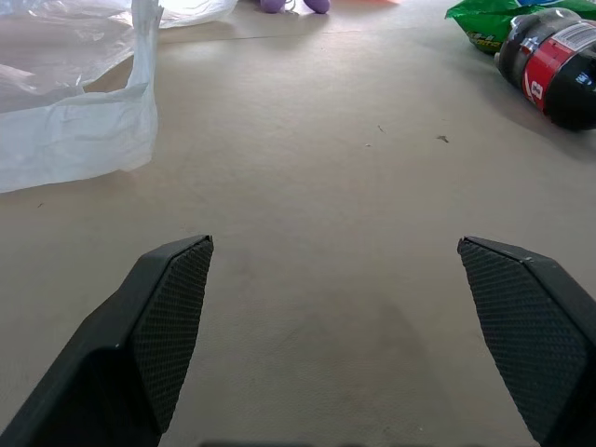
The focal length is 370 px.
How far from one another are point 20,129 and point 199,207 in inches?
2.83

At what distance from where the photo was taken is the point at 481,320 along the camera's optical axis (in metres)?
0.094

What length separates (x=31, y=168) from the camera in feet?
0.472

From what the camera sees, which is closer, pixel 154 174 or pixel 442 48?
pixel 154 174

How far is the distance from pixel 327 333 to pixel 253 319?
0.082 ft

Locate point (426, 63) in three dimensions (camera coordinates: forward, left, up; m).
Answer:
(0.296, -0.103, 0.134)

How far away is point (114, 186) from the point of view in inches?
6.35

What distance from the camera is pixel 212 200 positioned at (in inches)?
6.36

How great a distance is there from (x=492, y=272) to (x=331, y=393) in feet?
0.189

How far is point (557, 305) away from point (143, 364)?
0.238ft

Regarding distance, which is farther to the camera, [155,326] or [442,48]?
[442,48]

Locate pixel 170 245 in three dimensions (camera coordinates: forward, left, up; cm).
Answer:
(8.7, 3.0, -0.4)

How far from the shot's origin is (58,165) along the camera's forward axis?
5.77 inches

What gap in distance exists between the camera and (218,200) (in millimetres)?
162

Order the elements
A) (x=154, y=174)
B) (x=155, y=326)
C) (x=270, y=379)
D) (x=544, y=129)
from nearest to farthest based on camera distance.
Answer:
(x=155, y=326) < (x=270, y=379) < (x=154, y=174) < (x=544, y=129)

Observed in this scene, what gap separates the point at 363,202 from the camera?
0.560 feet

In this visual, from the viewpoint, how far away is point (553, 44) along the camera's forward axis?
236 mm

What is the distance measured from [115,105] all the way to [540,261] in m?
0.150

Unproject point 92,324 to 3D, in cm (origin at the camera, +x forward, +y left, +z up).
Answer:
(6.1, 3.4, -1.6)

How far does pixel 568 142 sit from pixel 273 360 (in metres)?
0.235

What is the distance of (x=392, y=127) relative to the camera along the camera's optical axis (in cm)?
22.1

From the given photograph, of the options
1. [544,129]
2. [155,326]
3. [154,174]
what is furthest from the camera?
[544,129]

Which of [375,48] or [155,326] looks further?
[375,48]
